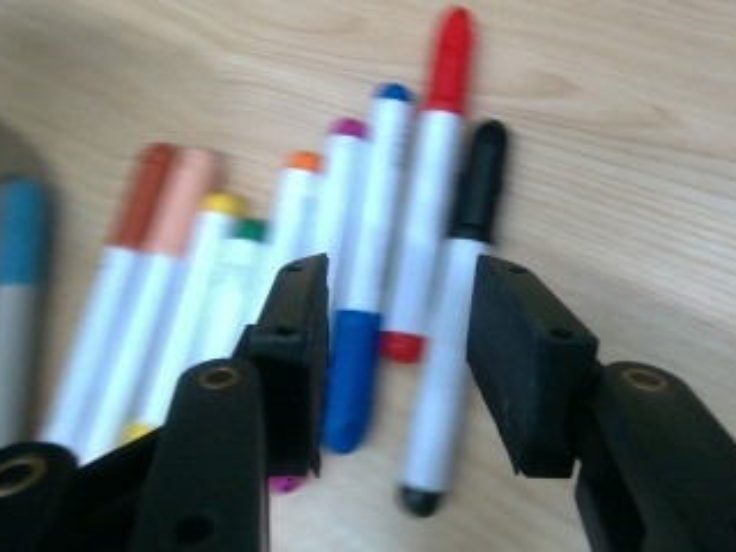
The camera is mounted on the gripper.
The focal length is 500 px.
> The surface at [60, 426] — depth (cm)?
Looks like 18.1 cm.
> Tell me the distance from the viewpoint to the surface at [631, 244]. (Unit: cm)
Close to 17.5 cm.
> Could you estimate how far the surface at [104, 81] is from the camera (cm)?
Looks like 23.3 cm.
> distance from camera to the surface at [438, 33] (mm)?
The surface at [438, 33] sits about 192 mm away.
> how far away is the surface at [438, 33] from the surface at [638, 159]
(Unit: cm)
Close to 8.7 cm.
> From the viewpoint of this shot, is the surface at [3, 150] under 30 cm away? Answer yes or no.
yes
